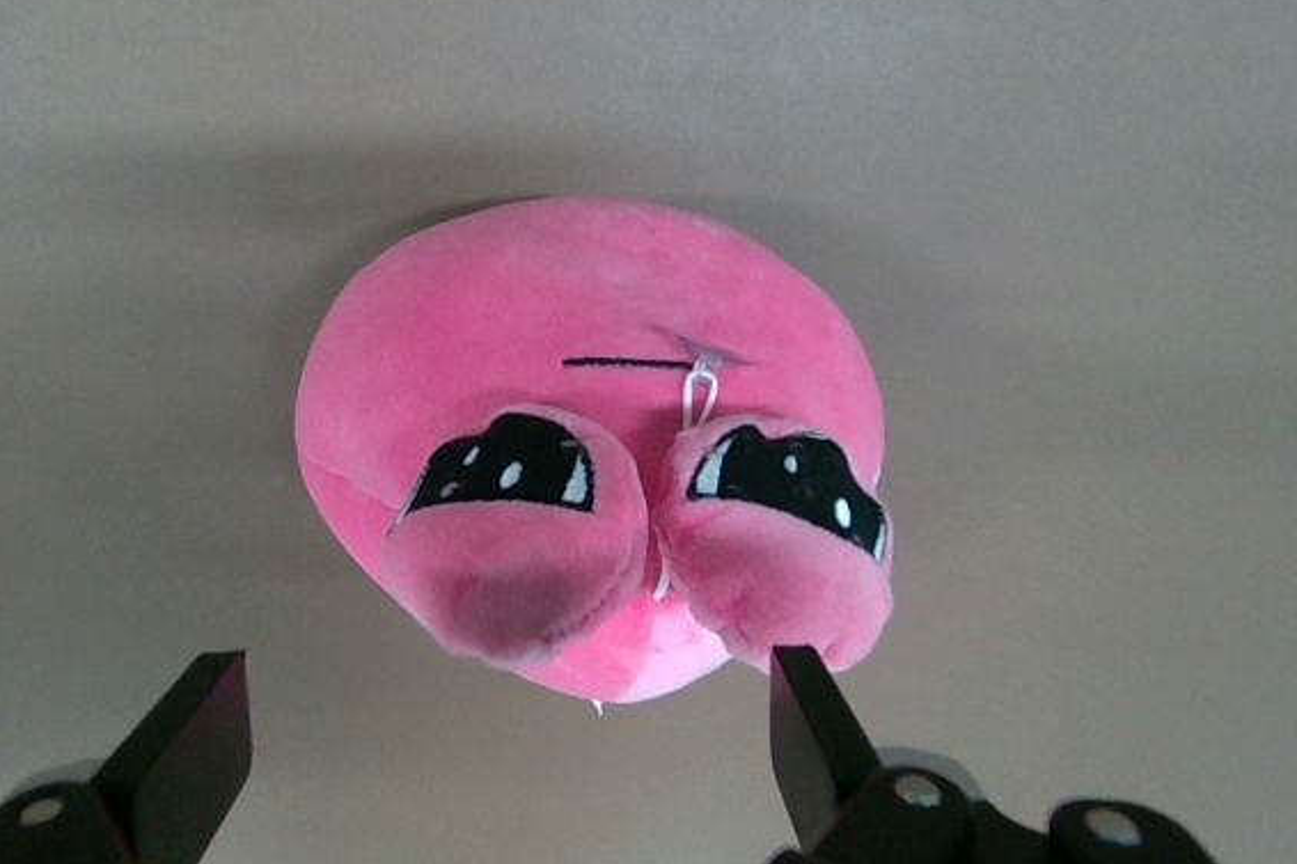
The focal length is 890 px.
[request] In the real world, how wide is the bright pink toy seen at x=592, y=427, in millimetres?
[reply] Approximately 176 millimetres.
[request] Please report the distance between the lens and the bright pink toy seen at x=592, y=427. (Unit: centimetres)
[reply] I'd estimate 20.5 centimetres.
